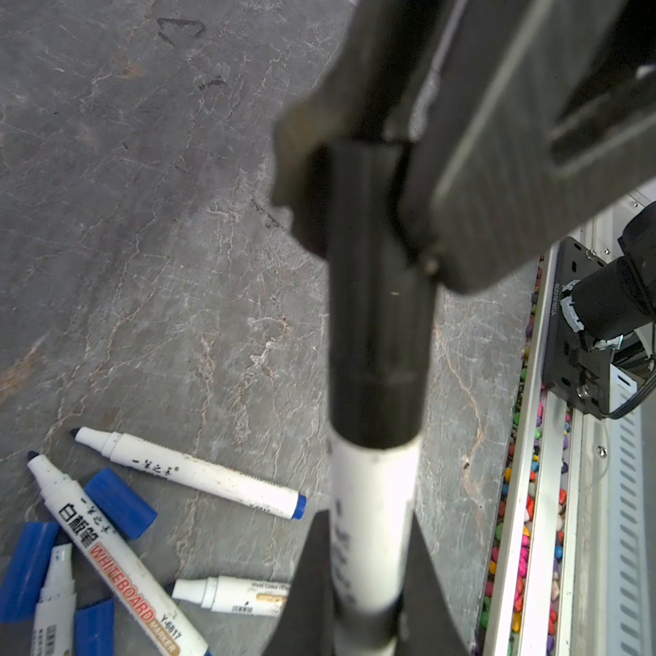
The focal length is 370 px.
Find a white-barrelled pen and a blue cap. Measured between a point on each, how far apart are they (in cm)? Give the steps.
White-barrelled pen: at (132, 452), depth ≈ 18.7 cm
Blue cap: at (26, 572), depth ≈ 15.8 cm
Offset across the image ≈ 4.7 cm
Depth offset = 18.7 − 15.8 = 2.9 cm
Distance = √(offset across the image² + depth offset²) = √(4.7² + 2.9²) = 5.5 cm
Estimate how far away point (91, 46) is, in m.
0.290
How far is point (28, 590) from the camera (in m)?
0.156
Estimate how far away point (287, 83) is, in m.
0.362
